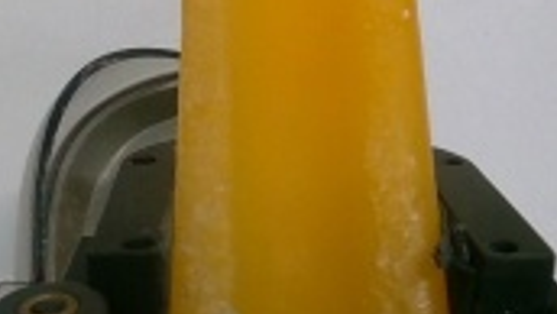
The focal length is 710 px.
Quick one: depth of point x=357, y=260 (centimetres)? Leave out the unit.
8.1
Determine whether point x=383, y=108 or point x=150, y=85 is closer to the camera.
point x=383, y=108
Which one is deeper in the image, point x=419, y=157 or point x=111, y=137?
point x=111, y=137
Quick one: depth of point x=532, y=98 (centimetres)? Leave out the unit.
22.8
How distant is point x=150, y=85 from point x=111, y=137 (centimetres)? Leave out the unit.
1.5
